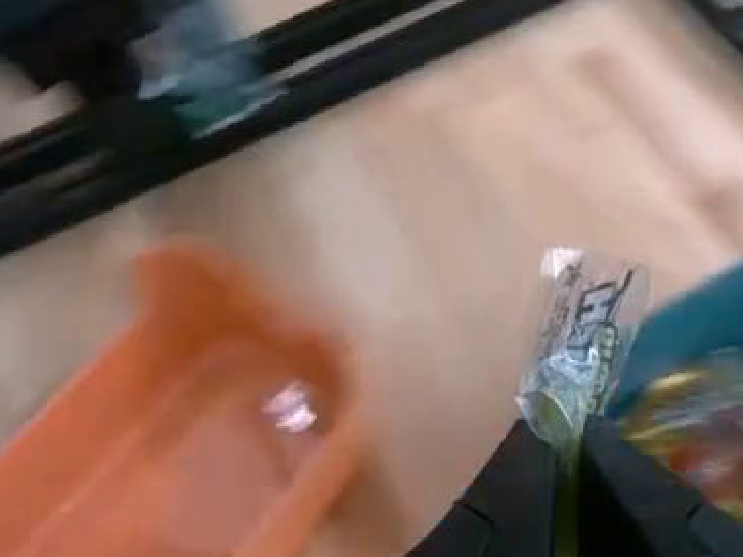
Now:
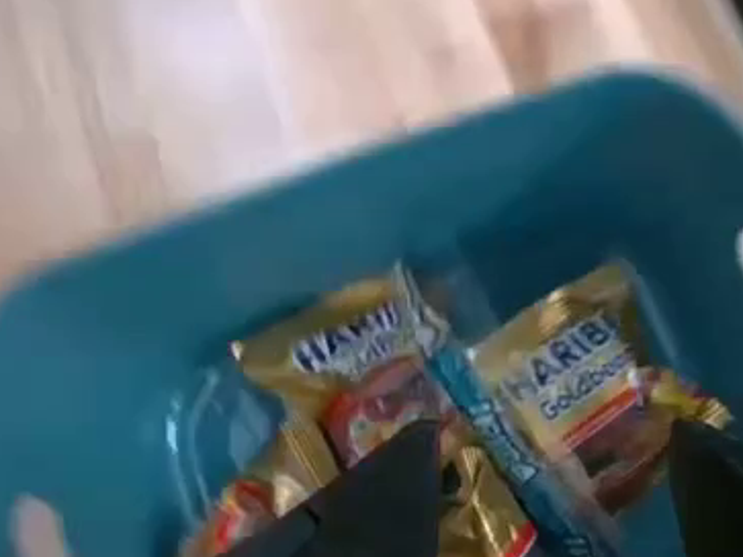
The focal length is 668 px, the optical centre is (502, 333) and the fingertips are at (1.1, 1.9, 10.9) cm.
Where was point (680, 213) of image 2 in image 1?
out of view
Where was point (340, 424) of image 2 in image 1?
[694, 465]
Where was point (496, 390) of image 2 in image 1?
out of view
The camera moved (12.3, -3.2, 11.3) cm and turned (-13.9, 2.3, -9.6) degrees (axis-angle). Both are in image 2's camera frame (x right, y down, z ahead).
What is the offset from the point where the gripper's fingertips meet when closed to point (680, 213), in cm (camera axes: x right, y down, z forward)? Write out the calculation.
Match in image 1: out of view, so can't triangulate
Estimated depth ≈ 19.5 cm
Right of the camera = (x - centre x) · depth / focal length = (680 - 502) · 19.5 / 668 = 5.2 cm
Down from the camera = (y - centre y) · depth / focal length = (213 - 333) · 19.5 / 668 = -3.5 cm
Offset = (right, down, depth) - fingertips = (5.2, -3.5, 19.5) - (1.1, 1.9, 10.9) = (4.1, -5.4, 8.6) cm
Between the fingers? no
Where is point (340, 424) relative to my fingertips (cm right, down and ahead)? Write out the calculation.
Match in image 1: (694, 465)
Lens distortion: small
Without the rotation = (694, 465) rotated by (13.9, -2.3, 9.6) degrees = (651, 328)
Disparity in x = 651 - 340 = 311 px
Pixels from centre = 651 - 502 = 149 px
Depth = (focal length · move right - pixels from centre · move ahead) / disparity = (668 · 12.3 - 149 · 11.3) / 311 = (8216.4 - 1683.7) / 311 = 6532.7 / 311 = 21.0 cm
Right of the camera = (x - centre x) · depth / focal length = (340 - 502) · 21.0 / 668 = -5.1 cm
Down from the camera = (y - centre y) · depth / focal length = (424 - 333) · 21.0 / 668 = 2.9 cm
Offset = (right, down, depth) - fingertips = (-5.1, 2.9, 21.0) - (1.1, 1.9, 10.9) = (-6.2, 1.0, 10.1) cm
Between the fingers? no
